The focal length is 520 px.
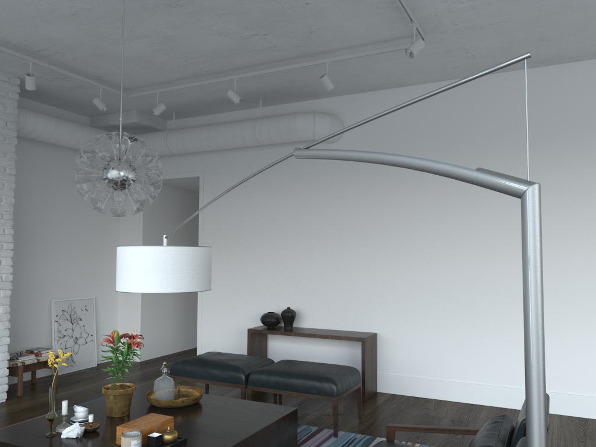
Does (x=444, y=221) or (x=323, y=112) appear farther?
(x=323, y=112)

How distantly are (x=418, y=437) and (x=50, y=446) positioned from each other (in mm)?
2658

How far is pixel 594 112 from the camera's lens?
4.68 metres

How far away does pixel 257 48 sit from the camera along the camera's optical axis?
449cm

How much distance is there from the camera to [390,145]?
5522 millimetres

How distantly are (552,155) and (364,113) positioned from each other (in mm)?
1941

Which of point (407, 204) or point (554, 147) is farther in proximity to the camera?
point (407, 204)

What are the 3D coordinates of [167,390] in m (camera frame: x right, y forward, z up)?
(-0.88, 3.49, -1.13)

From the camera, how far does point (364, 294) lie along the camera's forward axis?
556cm

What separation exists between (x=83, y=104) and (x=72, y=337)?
2848mm

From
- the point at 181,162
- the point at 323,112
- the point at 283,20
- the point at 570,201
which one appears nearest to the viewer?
the point at 283,20

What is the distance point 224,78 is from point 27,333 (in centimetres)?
366

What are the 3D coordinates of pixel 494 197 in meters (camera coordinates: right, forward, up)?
(1.91, 5.03, 0.25)

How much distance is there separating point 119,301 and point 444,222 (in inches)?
178

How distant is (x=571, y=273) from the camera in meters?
4.69

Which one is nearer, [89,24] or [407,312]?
[89,24]

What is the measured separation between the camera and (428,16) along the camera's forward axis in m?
3.88

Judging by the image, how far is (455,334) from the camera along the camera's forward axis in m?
5.12

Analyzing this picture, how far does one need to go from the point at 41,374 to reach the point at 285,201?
3497 mm

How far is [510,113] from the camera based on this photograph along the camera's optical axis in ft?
16.4

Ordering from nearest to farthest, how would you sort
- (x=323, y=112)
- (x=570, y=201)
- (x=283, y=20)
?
1. (x=283, y=20)
2. (x=570, y=201)
3. (x=323, y=112)

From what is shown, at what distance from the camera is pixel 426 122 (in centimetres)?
536

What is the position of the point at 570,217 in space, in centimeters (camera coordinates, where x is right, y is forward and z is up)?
(249, 472, 5)
